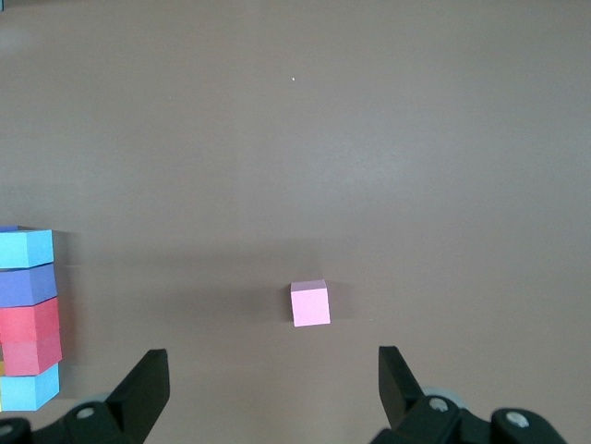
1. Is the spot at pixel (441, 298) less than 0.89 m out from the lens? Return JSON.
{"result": true}
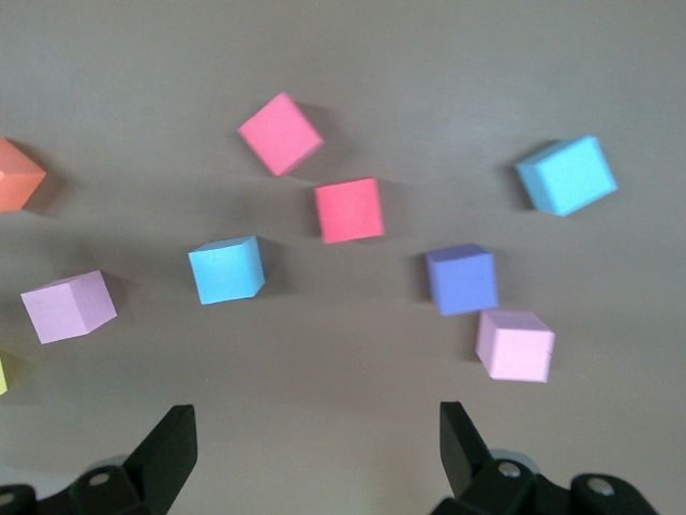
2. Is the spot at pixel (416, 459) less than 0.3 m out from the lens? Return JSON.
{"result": false}
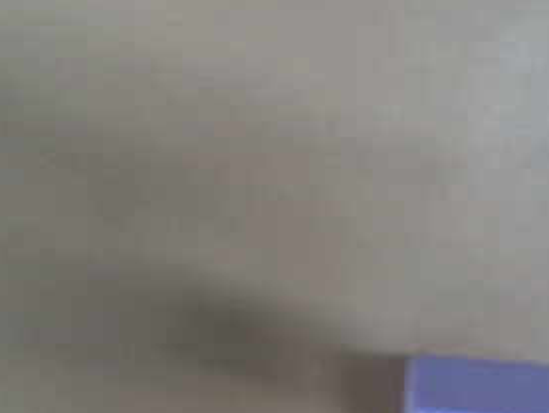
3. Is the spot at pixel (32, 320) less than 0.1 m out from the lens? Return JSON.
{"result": false}
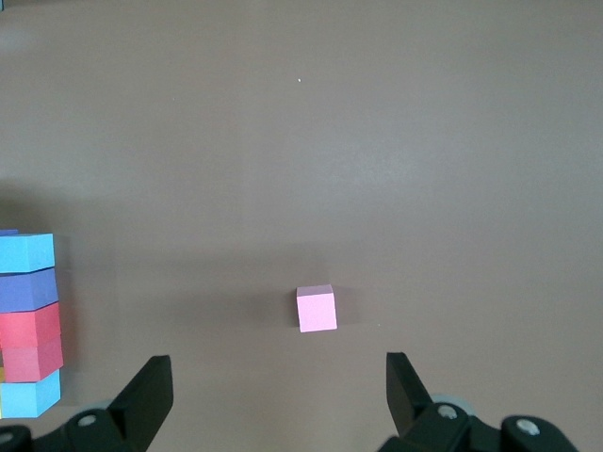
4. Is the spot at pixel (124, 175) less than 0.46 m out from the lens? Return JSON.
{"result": false}
